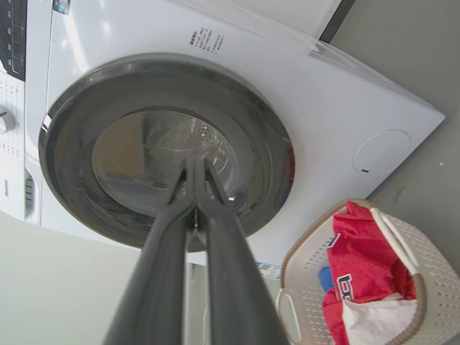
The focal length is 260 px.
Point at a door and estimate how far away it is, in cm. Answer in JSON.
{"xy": [264, 137], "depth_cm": 44.4}
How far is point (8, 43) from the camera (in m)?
0.41
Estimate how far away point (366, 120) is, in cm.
47.6
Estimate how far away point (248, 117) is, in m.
0.42
